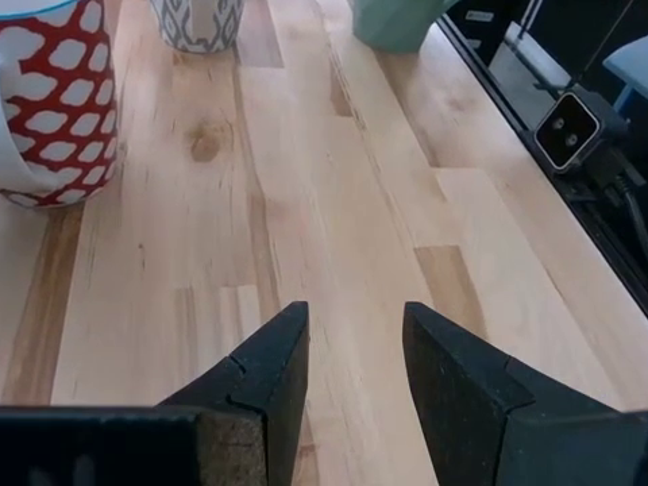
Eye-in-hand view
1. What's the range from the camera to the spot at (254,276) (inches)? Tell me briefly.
Roughly 8.9 inches from the viewpoint.
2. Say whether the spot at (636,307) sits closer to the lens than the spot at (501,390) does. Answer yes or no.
No.
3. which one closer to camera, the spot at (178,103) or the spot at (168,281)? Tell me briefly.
The spot at (168,281), it seems.
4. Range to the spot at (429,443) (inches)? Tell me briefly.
3.5 inches or so.
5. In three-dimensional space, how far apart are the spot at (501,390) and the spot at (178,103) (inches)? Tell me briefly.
Estimated: 11.8 inches.
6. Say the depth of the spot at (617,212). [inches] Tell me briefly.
Roughly 11.3 inches from the viewpoint.
